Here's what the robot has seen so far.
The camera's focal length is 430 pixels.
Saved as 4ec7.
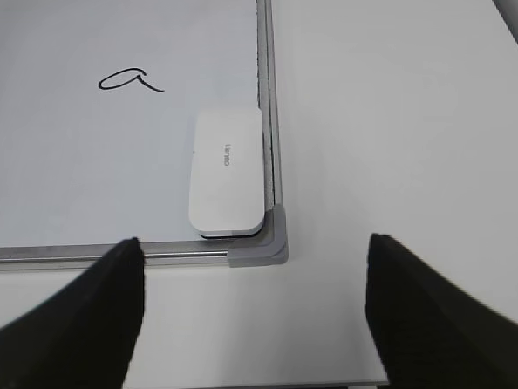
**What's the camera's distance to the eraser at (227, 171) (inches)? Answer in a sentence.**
It's 13.9 inches away.

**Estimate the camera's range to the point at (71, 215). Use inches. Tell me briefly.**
About 15.1 inches.

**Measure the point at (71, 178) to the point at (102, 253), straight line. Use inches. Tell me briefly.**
Looks like 3.6 inches.

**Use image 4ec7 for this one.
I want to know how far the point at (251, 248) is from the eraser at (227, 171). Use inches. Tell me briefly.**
Approximately 2.6 inches.

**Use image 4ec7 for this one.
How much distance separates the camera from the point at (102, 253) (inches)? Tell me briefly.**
About 14.2 inches from the camera.

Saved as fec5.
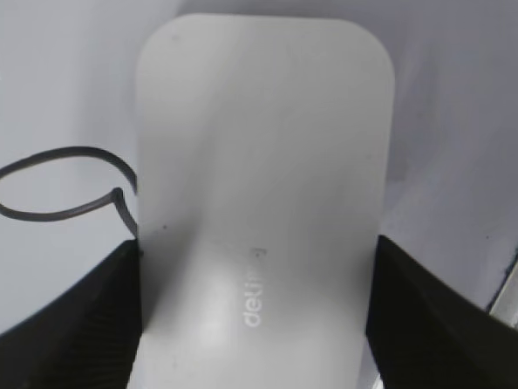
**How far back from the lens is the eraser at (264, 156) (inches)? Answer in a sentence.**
It's about 4.2 inches away.

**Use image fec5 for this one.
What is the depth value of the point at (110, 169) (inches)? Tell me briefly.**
Looks like 6.1 inches.

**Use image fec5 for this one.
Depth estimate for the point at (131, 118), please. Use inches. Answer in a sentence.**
I'd say 5.8 inches.

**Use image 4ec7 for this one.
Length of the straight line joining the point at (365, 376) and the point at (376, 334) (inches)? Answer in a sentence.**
They're about 8.5 inches apart.

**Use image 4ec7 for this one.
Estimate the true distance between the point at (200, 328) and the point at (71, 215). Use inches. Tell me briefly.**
Around 6.2 inches.

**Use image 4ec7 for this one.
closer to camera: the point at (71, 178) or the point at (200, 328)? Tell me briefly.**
The point at (200, 328), by the look of it.

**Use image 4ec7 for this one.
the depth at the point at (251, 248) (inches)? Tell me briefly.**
About 13.6 inches.

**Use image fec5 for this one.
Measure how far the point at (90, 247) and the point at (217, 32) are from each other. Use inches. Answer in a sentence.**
They're about 4.1 inches apart.

